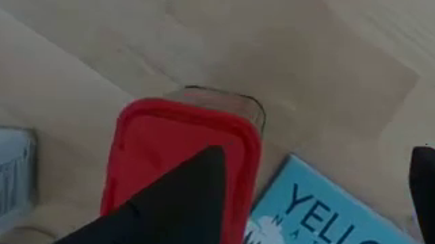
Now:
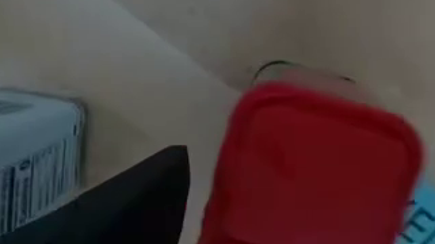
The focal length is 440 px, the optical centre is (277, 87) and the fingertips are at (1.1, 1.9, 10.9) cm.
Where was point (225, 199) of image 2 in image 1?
[114, 184]
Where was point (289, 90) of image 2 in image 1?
[155, 103]
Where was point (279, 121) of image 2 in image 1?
[149, 126]
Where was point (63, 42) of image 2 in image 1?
[17, 83]
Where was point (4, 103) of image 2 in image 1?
out of view
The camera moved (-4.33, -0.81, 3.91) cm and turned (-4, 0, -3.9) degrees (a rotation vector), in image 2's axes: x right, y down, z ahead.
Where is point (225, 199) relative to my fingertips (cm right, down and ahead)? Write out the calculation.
In image 1: (114, 184)
Lens distortion: small
Corrected for the turn = (114, 184) rotated by (4, 0, 3.9) degrees = (111, 141)
Shift in x = 111 - 225 = -114 px
Pixels from centre = 111 - 277 = -166 px
Depth = (focal length * move right - pixels from centre * move ahead) / shift = (440 * (-4.33) - (-166) * 3.91) / (-114) = (-1905.2 - (-649.06)) / (-114) = -1256.14 / (-114) = 11.0 cm
Right of the camera = (x - centre x) * depth / focal length = (225 - 277) * 11.0 / 440 = -1.3 cm
Down from the camera = (y - centre y) * depth / focal length = (199 - 87) * 11.0 / 440 = 2.8 cm
From the fingertips = (right, down, depth) - fingertips = (-1.3, 2.8, 11.0) - (1.1, 1.9, 10.9) = (-2.4, 0.9, 0.1) cm
Between the fingers? maybe
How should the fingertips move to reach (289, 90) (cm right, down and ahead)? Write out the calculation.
In image 1: (155, 103)
Lens distortion: small
Corrected for the turn = (155, 103) rotated by (4, 0, 3.9) degrees = (155, 64)
Shift in x = 155 - 289 = -134 px
Pixels from centre = 155 - 277 = -122 px
Depth = (focal length * move right - pixels from centre * move ahead) / shift = (440 * (-4.33) - (-122) * 3.91) / (-134) = (-1905.2 - (-477.02)) / (-134) = -1428.18 / (-134) = 10.7 cm
Right of the camera = (x - centre x) * depth / focal length = (289 - 277) * 10.7 / 440 = 0.3 cm
Down from the camera = (y - centre y) * depth / focal length = (90 - 87) * 10.7 / 440 = 0.1 cm
From the fingertips = (right, down, depth) - fingertips = (0.3, 0.1, 10.7) - (1.1, 1.9, 10.9) = (-0.8, -1.8, -0.2) cm
Between the fingers? maybe
